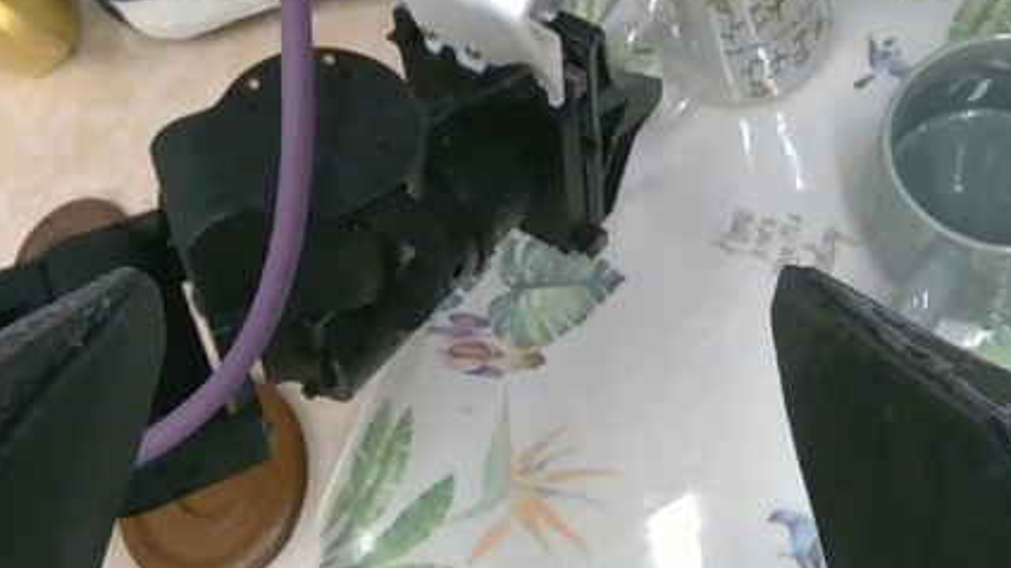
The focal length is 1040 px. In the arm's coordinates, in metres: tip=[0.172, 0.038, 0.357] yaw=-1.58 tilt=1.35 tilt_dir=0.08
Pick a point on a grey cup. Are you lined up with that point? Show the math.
Grey cup: pixel (1007, 173)
Spot straight below the gripper: (744, 532)
Error right in the picture ≈ 0.130 m
Error up in the picture ≈ 0.142 m
Picture right, in the arm's axes = (cos(yaw), sin(yaw)) = (cos(-1.58), sin(-1.58)) = (-0.009, -1.000)
Picture up, in the arm's axes = (-sin(yaw), cos(yaw)) = (1.000, -0.009)
Move = error right * picture right + error up * picture up = 0.130 * (-0.009, -1.000) + 0.142 * (1.000, -0.009) = (0.141, -0.131) m
New position = tip + move = (0.172, 0.038) + (0.141, -0.131) = (0.313, -0.093) m
Distance to move = sqrt(0.141^2 + (-0.131)^2) = 0.192 m
Lined up (within 0.02 m)? 0.192 >= 0.02, so no
